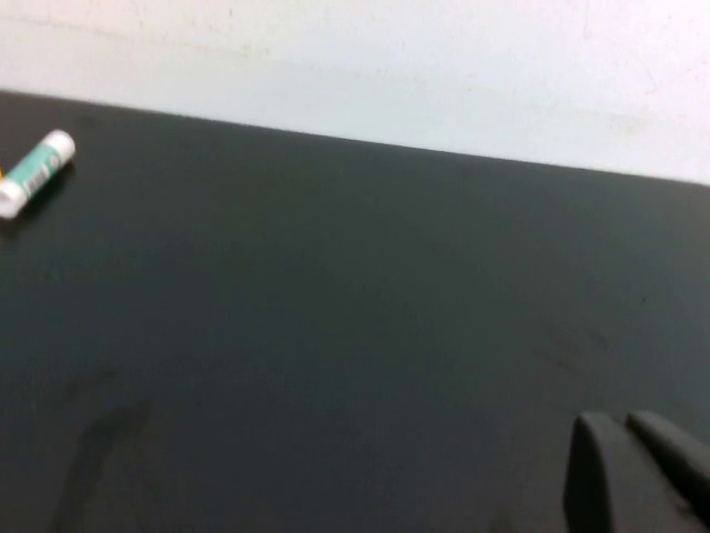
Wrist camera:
Input: Tell me the distance from the viewpoint to the surface at (443, 62). Round it.
Output: Roughly 62 centimeters.
Input: The surface at (610, 182) is further than the surface at (385, 389) by how much? Round it.
Output: Roughly 26 centimeters.
Input: Distance of the surface at (492, 302) from the lens? Round it.
Output: Roughly 49 centimeters.
Input: how far is it the surface at (50, 332) to the surface at (610, 182)
Round it.
Output: Roughly 53 centimeters.
Input: Tell me the distance from the viewpoint to the surface at (50, 332). Round it.
Output: Roughly 39 centimeters.
Input: In this image, which is closer: the surface at (369, 247) or the surface at (682, 468)?
Output: The surface at (682, 468).
